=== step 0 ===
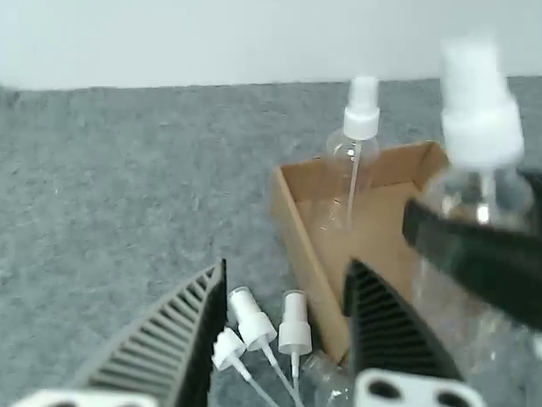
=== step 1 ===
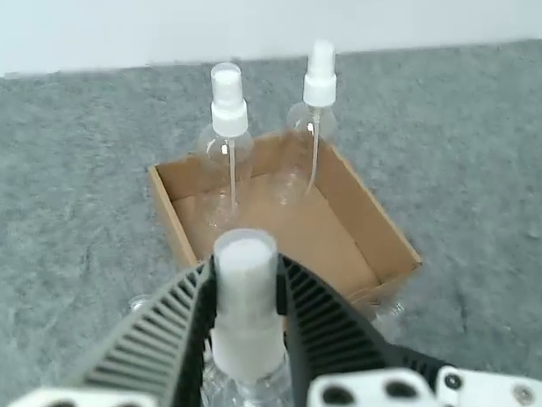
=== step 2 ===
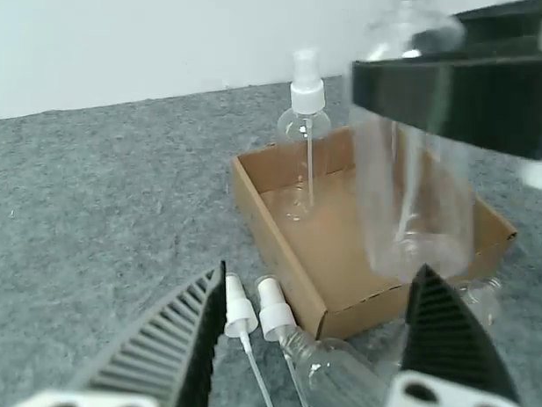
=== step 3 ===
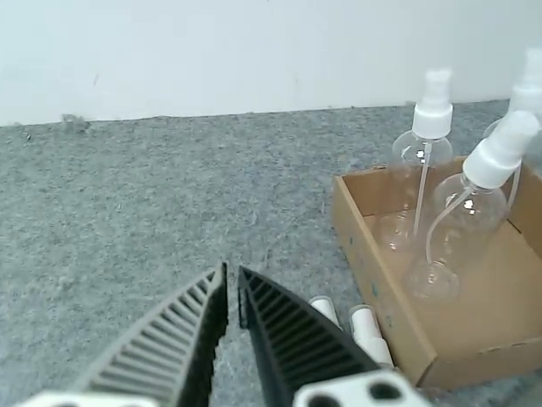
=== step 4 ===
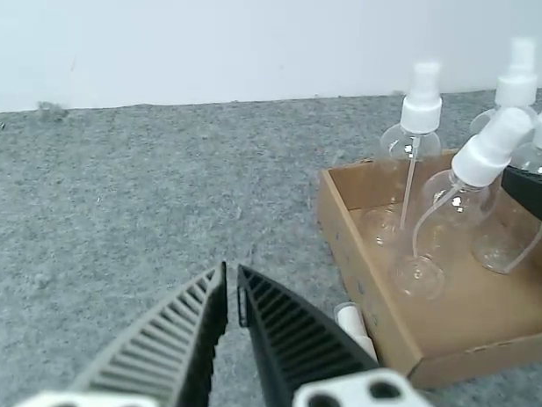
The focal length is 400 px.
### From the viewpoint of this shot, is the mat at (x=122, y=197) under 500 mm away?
yes

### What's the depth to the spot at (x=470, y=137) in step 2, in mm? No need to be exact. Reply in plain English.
The spot at (x=470, y=137) in step 2 is at a depth of 100 mm.

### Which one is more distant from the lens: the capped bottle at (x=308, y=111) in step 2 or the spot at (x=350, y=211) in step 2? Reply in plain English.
Of the pair the capped bottle at (x=308, y=111) in step 2 and the spot at (x=350, y=211) in step 2, the one farther out is the spot at (x=350, y=211) in step 2.

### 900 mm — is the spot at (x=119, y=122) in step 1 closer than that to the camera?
yes

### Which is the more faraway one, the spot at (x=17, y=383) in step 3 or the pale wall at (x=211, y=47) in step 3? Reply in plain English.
Seen from the camera, of the spot at (x=17, y=383) in step 3 and the pale wall at (x=211, y=47) in step 3 the further one is the pale wall at (x=211, y=47) in step 3.

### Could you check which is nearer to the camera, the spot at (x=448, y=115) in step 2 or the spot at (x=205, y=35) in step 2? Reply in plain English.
Measured from the camera, the closer of the spot at (x=448, y=115) in step 2 and the spot at (x=205, y=35) in step 2 is the spot at (x=448, y=115) in step 2.

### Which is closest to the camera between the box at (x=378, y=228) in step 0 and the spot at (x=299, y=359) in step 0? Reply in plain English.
Weighing the box at (x=378, y=228) in step 0 against the spot at (x=299, y=359) in step 0 for camera distance, the nearer is the spot at (x=299, y=359) in step 0.

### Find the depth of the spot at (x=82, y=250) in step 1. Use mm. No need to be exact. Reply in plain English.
From the lens, the spot at (x=82, y=250) in step 1 is about 378 mm away.

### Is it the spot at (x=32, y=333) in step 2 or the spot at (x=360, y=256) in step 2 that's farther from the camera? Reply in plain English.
Measured from the camera, the farther of the spot at (x=32, y=333) in step 2 and the spot at (x=360, y=256) in step 2 is the spot at (x=360, y=256) in step 2.

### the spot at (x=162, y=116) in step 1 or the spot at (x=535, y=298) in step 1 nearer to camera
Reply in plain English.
Comparing the spot at (x=162, y=116) in step 1 with the spot at (x=535, y=298) in step 1, the nearer to the camera is the spot at (x=535, y=298) in step 1.

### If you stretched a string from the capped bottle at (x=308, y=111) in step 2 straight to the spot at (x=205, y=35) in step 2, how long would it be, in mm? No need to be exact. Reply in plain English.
The capped bottle at (x=308, y=111) in step 2 and the spot at (x=205, y=35) in step 2 sit about 246 mm from each other.

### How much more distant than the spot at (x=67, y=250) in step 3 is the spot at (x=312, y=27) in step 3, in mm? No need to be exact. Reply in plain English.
Behind the spot at (x=67, y=250) in step 3, at a greater camera distance, sits the spot at (x=312, y=27) in step 3, by 105 mm.

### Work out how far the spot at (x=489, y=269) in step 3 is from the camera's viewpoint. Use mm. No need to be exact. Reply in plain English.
The range from the camera to the spot at (x=489, y=269) in step 3 is 310 mm.

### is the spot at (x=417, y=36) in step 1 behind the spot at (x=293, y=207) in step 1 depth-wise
yes

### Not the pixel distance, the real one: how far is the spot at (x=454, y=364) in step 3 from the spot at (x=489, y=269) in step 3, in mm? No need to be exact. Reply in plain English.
distance from the spot at (x=454, y=364) in step 3 to the spot at (x=489, y=269) in step 3 is roughly 122 mm

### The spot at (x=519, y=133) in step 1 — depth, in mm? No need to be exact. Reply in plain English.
From the lens, the spot at (x=519, y=133) in step 1 is about 514 mm away.

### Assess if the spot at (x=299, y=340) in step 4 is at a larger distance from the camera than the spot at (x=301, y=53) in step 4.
no

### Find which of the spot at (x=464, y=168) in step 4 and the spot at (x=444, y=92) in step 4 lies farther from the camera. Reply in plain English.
Between the spot at (x=464, y=168) in step 4 and the spot at (x=444, y=92) in step 4, the one lying at greater depth is the spot at (x=444, y=92) in step 4.

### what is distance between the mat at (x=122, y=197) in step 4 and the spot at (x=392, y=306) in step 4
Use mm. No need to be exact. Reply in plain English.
As the crow flies, the mat at (x=122, y=197) in step 4 to the spot at (x=392, y=306) in step 4 is 255 mm.

